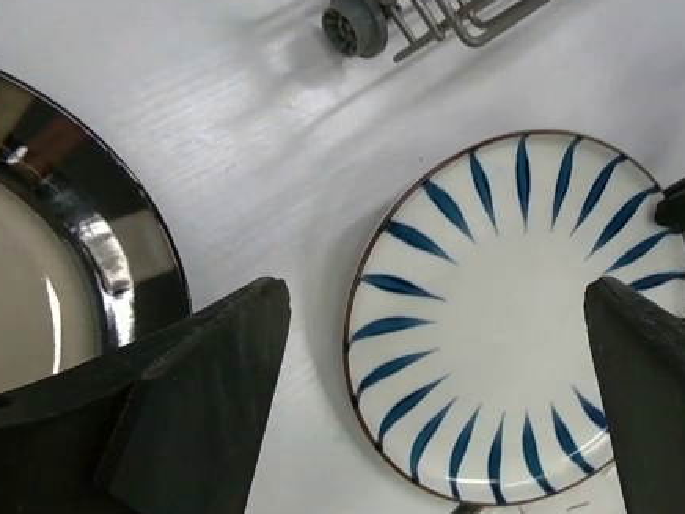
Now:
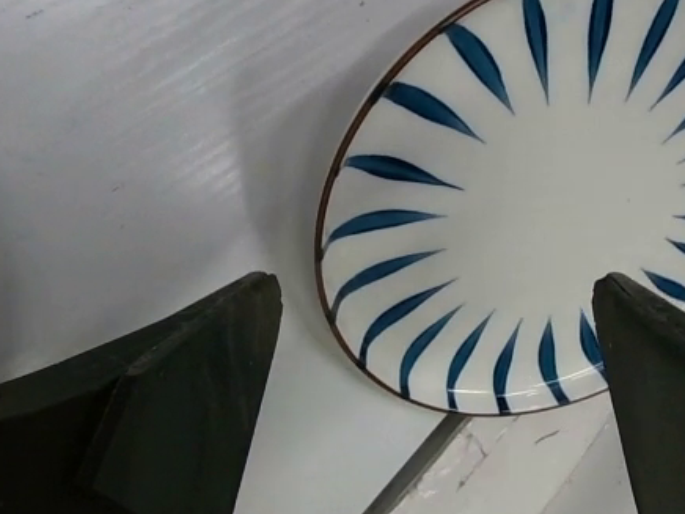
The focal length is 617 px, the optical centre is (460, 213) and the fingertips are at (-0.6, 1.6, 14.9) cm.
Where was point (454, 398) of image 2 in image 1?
[457, 487]
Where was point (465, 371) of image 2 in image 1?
[464, 461]
